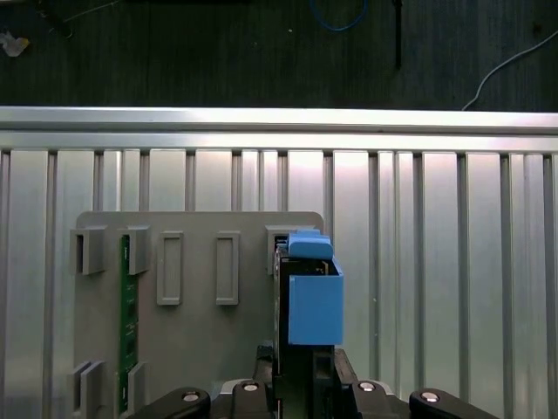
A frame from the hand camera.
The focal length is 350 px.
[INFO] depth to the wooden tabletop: not in the image
